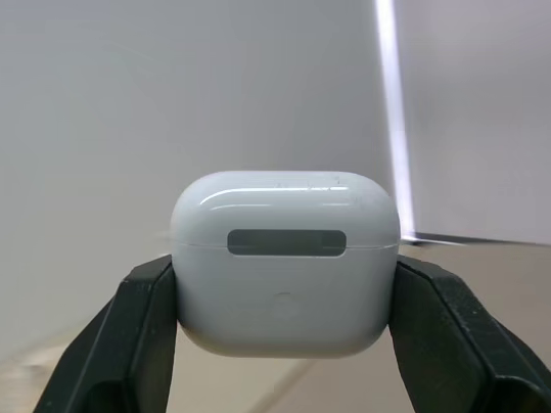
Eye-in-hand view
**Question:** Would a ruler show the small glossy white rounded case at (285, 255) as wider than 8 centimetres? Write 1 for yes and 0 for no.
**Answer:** 0

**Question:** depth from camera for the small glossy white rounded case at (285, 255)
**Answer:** 84 millimetres

